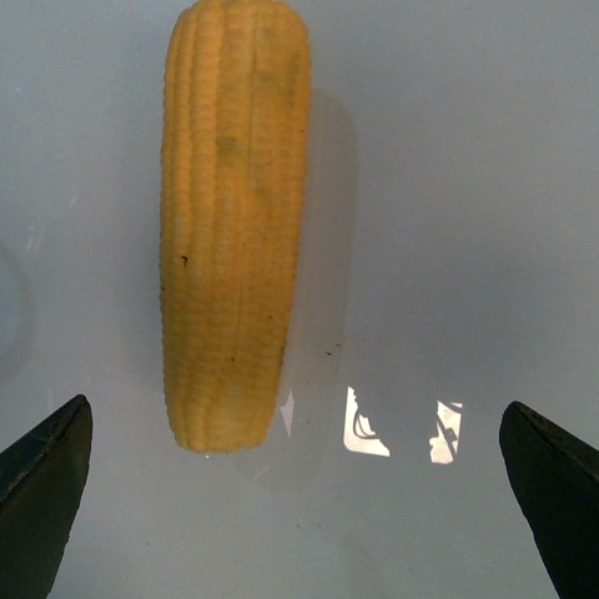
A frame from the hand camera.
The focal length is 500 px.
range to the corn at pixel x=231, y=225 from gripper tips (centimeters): 7
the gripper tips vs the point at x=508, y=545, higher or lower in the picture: higher
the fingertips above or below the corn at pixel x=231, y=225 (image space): below
